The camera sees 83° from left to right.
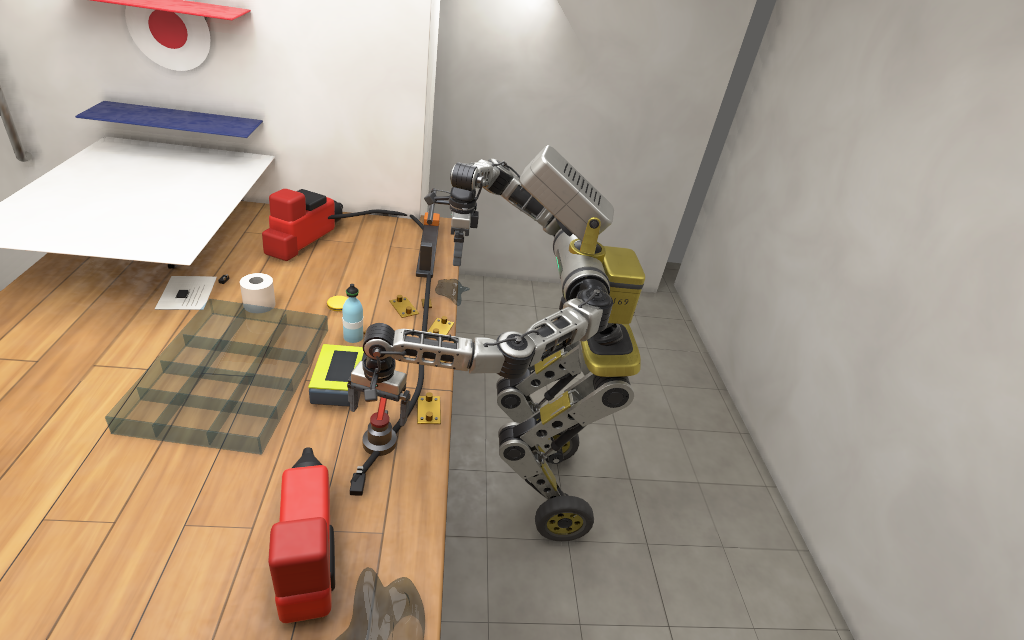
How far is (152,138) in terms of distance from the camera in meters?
2.11

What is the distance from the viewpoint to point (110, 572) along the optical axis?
1.05m

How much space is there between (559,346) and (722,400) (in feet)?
5.89

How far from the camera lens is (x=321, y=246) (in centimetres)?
207.9

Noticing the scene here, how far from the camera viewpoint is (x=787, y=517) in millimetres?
2334

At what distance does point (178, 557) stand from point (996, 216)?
2.15 metres

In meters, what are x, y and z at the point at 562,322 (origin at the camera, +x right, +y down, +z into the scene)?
(0.119, 0.006, 1.362)

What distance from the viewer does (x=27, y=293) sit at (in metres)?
1.65

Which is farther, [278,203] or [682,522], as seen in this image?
[682,522]

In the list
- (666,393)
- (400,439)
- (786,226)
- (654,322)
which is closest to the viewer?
(400,439)

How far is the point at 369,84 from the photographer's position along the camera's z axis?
2039 mm

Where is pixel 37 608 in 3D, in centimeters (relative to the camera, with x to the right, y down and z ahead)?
(-81.6, 49.6, 99.0)

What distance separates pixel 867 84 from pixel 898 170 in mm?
408

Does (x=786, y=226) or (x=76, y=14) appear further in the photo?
(x=786, y=226)

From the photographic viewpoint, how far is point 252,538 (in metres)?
1.15

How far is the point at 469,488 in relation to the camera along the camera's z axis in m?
2.23

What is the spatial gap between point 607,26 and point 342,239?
1640mm

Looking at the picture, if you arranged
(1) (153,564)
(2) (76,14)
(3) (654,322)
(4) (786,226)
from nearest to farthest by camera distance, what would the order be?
1. (1) (153,564)
2. (2) (76,14)
3. (4) (786,226)
4. (3) (654,322)

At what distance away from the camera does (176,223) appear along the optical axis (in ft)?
5.51

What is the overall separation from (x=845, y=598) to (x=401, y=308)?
1.83 m

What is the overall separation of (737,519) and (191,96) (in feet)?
8.49

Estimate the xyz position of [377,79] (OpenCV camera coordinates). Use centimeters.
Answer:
(-47.4, -84.8, 203.0)

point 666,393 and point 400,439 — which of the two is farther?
point 666,393
